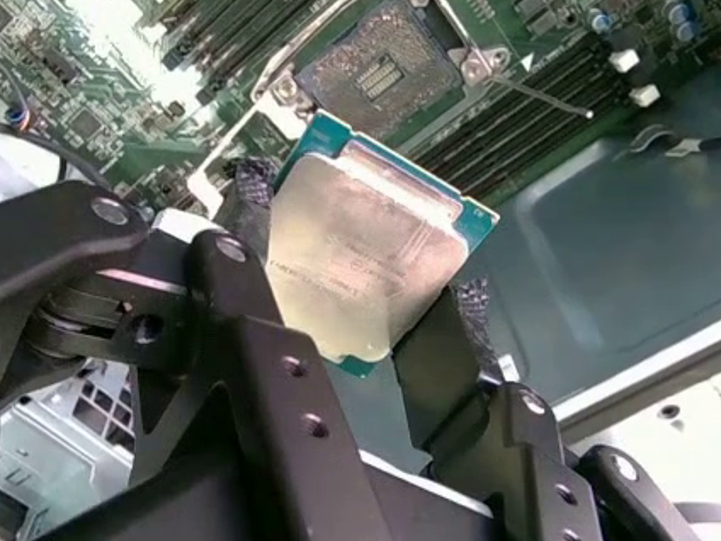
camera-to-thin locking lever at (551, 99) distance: 0.32 m
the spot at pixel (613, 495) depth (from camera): 0.11 m
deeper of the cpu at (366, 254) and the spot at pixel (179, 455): The cpu at (366, 254)
